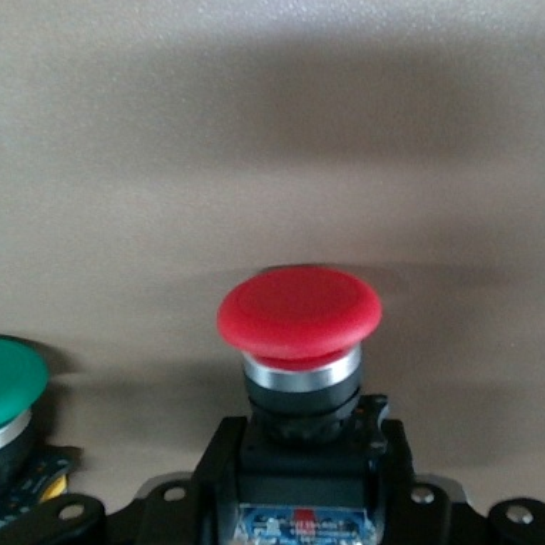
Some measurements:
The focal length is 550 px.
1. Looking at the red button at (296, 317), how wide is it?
3.7 centimetres
